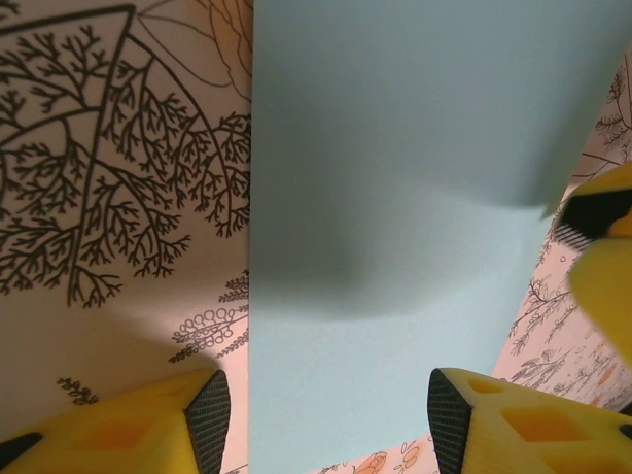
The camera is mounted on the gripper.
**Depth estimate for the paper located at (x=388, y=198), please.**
about 9.8 cm

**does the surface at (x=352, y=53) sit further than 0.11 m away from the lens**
no

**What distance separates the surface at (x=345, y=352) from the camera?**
about 11.5 cm

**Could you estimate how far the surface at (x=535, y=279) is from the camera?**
about 16.2 cm

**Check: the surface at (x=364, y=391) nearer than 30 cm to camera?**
yes

